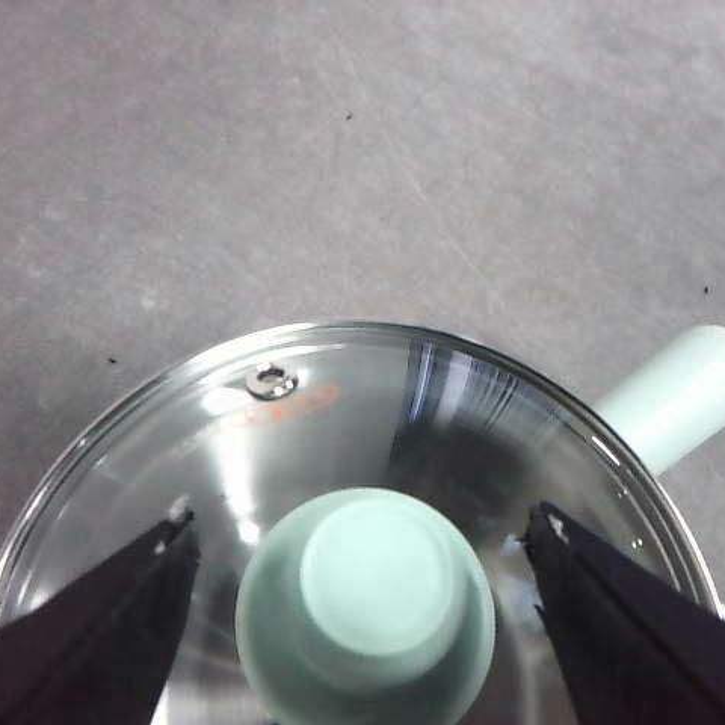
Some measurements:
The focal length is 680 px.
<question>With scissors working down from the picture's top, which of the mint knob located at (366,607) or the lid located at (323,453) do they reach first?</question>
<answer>the lid</answer>
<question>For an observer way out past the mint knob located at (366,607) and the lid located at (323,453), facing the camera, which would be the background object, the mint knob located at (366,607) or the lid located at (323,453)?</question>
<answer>the mint knob</answer>
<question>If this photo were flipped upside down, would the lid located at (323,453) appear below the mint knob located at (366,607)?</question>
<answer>yes</answer>
